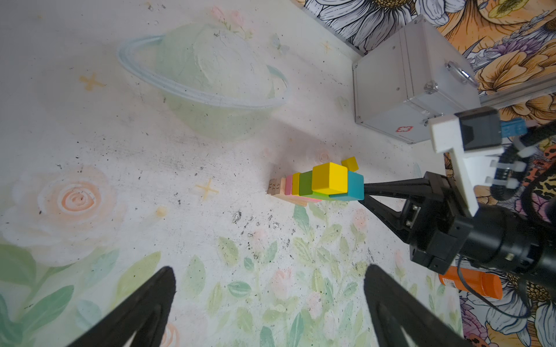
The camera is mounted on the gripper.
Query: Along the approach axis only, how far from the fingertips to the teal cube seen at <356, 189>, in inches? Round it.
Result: 6 in
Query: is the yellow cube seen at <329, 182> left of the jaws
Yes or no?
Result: no
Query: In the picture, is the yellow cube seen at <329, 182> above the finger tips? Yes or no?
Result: yes
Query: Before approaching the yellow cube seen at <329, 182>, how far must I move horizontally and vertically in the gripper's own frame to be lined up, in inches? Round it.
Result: right: 3 in, then down: 1 in
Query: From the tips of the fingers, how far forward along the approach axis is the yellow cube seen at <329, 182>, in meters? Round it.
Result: 0.13 m
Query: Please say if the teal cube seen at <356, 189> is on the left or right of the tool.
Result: right
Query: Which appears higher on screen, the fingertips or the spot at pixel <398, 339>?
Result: the fingertips
